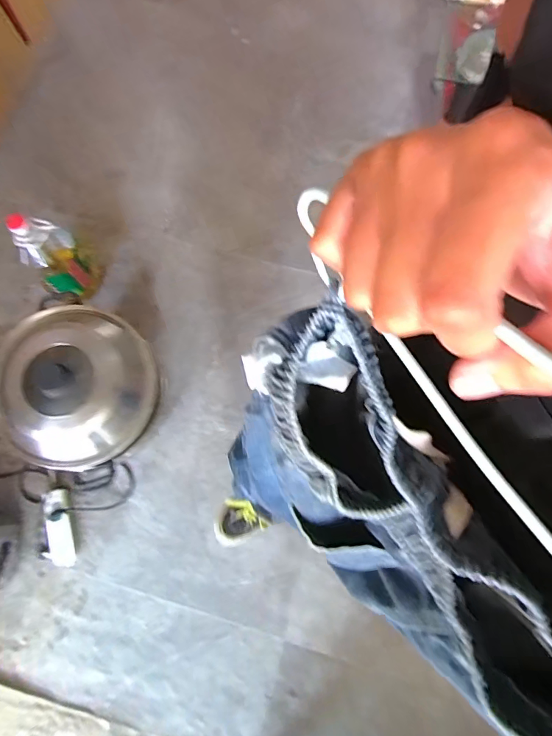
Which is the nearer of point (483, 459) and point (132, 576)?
point (483, 459)

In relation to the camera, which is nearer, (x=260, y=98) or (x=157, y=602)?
(x=157, y=602)

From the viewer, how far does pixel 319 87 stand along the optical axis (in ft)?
5.247

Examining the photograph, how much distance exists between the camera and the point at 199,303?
138.5 centimetres

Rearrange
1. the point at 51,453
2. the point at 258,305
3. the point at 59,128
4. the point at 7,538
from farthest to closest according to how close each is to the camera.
1. the point at 59,128
2. the point at 258,305
3. the point at 7,538
4. the point at 51,453

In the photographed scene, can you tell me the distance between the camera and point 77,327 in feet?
3.157

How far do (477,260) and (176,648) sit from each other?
1.250 metres

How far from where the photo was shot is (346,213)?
0.151m

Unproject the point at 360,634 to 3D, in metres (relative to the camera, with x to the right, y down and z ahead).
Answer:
(0.213, 0.672, 1.092)

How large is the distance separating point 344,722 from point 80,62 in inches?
88.76

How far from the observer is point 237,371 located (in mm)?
1285

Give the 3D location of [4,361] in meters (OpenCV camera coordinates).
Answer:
(-0.593, -0.014, 0.945)

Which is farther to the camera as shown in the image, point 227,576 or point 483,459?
point 227,576

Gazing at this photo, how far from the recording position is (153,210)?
146.9 cm

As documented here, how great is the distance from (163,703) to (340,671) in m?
0.433

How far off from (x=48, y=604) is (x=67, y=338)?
700mm

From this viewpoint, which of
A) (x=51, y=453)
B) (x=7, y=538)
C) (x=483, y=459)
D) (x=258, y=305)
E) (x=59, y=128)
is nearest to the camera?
(x=483, y=459)

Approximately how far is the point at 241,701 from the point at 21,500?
76.1 centimetres

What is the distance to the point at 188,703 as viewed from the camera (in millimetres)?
1036

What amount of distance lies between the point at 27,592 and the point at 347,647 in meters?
0.828

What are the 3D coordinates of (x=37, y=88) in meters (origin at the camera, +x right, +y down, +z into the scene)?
(-0.860, -1.009, 1.561)

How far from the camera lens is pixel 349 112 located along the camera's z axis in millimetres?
1583

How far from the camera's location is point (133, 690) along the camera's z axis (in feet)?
3.400
